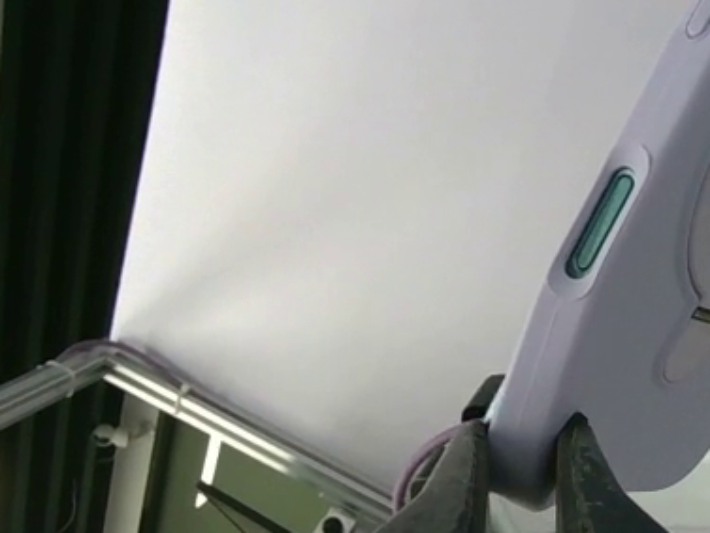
Operator: What's the as-the-crow-flies distance from the surface at <213, 323> to the surface at <466, 134>?
Robot: 14.8 inches
Operator: Depth reading at the surface at <157, 432>?
Robot: 127.9 inches
Operator: Depth to the surface at <466, 134>, please.
Robot: 29.3 inches
Operator: how far away is the surface at <228, 80> from the surface at <157, 432>
Robot: 102.6 inches
Operator: What depth would a depth sensor at the camera report for the surface at <213, 323>?
Robot: 37.6 inches
Operator: Where along the depth axis is the surface at <477, 336>, counting from the camera?
Robot: 31.3 inches
Operator: Verify: the surface at <403, 68> has smaller depth from the camera than the surface at <223, 151>.
Robot: yep
Operator: Distance of the surface at <228, 80> from the lens?
Robot: 33.4 inches
